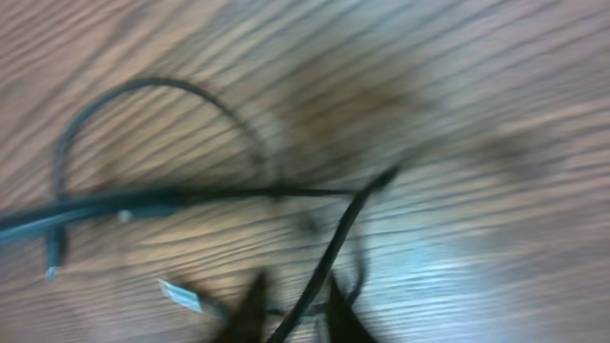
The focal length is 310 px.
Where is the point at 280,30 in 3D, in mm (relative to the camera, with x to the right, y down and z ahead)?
(-10, -67, 147)

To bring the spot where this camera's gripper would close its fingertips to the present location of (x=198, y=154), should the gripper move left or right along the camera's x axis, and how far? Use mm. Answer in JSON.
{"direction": "left", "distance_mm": 59}

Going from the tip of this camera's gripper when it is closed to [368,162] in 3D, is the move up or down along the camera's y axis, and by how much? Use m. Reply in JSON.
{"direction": "up", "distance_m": 0.039}

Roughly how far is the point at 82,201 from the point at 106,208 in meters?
0.017

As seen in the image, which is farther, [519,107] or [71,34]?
[71,34]

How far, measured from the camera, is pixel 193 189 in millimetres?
185

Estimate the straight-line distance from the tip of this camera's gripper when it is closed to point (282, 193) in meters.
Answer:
0.085

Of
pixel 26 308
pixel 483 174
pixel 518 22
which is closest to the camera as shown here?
pixel 518 22

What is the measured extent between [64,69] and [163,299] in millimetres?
161

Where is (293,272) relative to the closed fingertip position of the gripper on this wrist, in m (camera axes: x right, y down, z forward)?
(-0.006, 0.030, 0.098)

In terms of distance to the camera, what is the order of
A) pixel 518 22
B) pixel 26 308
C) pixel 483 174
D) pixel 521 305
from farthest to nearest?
1. pixel 26 308
2. pixel 521 305
3. pixel 483 174
4. pixel 518 22

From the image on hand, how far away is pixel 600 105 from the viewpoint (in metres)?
0.136

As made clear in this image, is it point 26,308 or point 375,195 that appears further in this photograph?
point 26,308

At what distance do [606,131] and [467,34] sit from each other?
0.253 ft

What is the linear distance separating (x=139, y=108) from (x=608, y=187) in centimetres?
24.3

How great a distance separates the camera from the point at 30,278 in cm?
23.6

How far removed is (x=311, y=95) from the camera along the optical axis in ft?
0.509

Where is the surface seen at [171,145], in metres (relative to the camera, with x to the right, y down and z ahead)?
(-0.075, -0.014, 0.177)

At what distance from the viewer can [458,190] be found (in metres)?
0.159

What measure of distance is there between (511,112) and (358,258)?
0.109 m

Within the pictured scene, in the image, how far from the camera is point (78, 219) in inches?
8.19

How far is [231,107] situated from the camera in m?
0.164

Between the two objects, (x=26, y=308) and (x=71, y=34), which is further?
(x=26, y=308)

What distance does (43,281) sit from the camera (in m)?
0.235

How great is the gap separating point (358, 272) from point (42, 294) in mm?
246

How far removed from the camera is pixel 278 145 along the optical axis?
167 mm

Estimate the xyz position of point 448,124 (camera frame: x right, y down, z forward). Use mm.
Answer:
(71, -22, 149)
